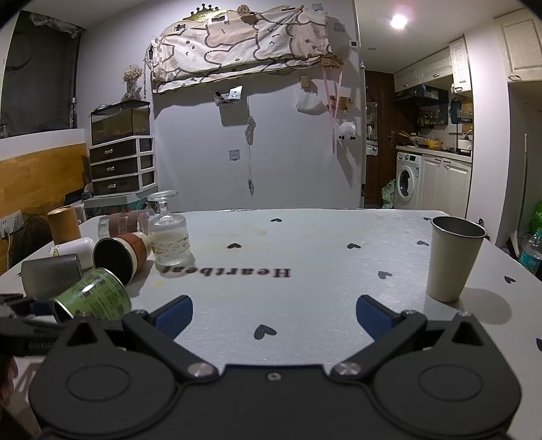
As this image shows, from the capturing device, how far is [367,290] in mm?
328

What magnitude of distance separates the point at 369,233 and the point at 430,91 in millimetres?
2735

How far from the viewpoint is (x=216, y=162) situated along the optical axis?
125.1 cm

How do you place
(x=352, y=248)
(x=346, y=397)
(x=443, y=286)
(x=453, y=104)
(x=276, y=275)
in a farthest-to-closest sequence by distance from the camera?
(x=453, y=104) > (x=352, y=248) > (x=276, y=275) > (x=443, y=286) > (x=346, y=397)

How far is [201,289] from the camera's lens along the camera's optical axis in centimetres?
34.5

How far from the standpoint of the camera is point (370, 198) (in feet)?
10.684

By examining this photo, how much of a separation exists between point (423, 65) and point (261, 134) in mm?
2227

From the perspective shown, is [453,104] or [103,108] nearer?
[103,108]

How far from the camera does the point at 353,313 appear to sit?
285 millimetres

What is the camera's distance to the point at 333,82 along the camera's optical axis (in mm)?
1051

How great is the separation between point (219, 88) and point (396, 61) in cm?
236.2

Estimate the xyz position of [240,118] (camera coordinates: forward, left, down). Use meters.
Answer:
(1.162, 0.184, -0.583)

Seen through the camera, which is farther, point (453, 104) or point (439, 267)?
point (453, 104)

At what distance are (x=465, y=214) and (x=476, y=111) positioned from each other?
833 millimetres

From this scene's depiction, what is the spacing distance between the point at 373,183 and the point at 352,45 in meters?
2.417

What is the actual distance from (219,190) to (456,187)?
1.874m

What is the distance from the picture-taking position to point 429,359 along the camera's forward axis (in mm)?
53

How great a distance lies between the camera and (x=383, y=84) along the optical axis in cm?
272.5

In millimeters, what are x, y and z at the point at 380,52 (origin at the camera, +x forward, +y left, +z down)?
(2020, -1114, -1961)

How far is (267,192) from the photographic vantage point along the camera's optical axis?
1.291 m

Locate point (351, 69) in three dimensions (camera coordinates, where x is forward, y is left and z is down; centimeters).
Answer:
(102.3, -37.3, -82.7)

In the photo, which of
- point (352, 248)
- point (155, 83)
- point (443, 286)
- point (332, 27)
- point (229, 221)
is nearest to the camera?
point (443, 286)

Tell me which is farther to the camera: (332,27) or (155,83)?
(155,83)
